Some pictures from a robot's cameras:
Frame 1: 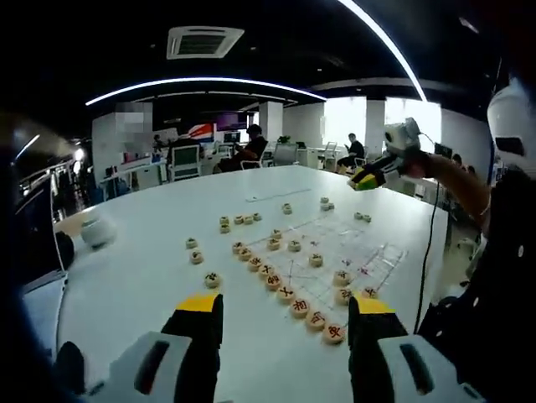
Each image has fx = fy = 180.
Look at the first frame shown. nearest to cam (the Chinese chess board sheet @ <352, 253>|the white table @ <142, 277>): The white table.
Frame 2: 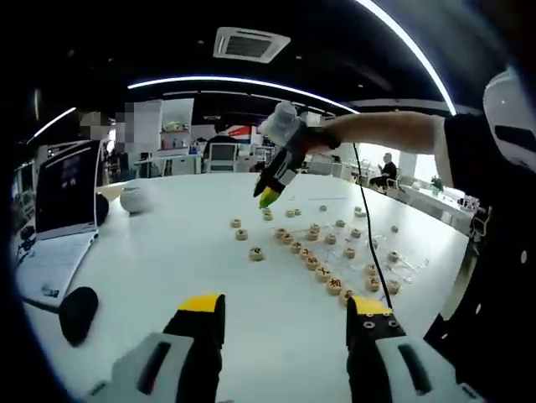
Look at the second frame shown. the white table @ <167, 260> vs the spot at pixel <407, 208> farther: The spot at pixel <407, 208>.
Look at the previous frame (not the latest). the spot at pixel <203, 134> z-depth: 5.05 m.
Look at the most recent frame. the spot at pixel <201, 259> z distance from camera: 0.28 m.
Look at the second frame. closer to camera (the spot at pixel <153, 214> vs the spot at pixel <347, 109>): The spot at pixel <153, 214>.
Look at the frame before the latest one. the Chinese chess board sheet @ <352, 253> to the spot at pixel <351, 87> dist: 5.00 m.
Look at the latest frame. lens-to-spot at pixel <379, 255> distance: 0.34 m.
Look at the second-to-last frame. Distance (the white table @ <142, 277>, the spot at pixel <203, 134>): 6.09 m.
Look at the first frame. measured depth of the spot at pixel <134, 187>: 3.03 m.
